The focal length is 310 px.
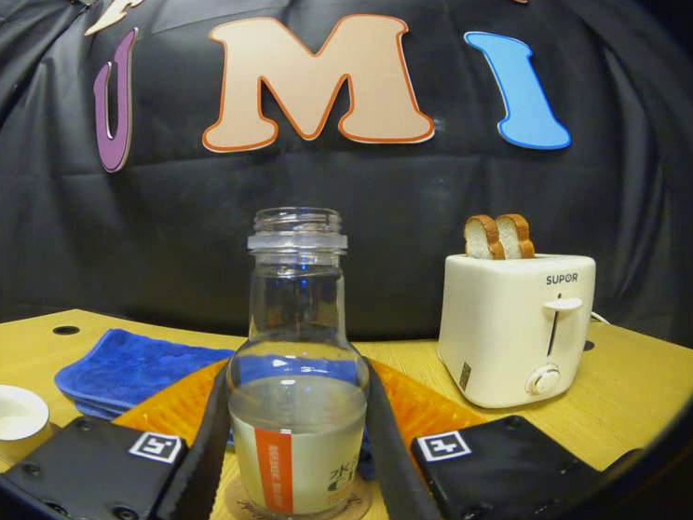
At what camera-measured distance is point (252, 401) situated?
0.095 meters

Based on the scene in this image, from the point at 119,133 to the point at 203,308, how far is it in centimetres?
39.6

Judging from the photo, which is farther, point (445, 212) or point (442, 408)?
point (445, 212)

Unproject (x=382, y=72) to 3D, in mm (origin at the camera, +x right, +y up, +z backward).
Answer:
(70, 333, -382)

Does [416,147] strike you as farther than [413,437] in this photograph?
Yes

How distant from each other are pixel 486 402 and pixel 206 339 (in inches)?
17.49

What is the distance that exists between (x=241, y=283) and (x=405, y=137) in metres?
0.367

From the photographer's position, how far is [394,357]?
41.6cm

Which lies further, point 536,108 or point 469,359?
point 536,108

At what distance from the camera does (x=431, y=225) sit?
424 millimetres

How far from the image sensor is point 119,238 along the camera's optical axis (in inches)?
17.72

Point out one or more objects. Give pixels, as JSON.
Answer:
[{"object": "coaster", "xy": [298, 517]}, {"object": "water bottle", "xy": [298, 399]}]

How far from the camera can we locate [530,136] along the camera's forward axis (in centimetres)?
38.9

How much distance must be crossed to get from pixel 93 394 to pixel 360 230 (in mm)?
408

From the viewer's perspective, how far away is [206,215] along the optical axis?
432 mm

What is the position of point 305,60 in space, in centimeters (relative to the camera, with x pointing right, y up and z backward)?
(-5.3, 36.3, -37.2)

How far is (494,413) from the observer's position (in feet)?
0.777

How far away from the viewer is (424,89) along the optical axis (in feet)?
1.278
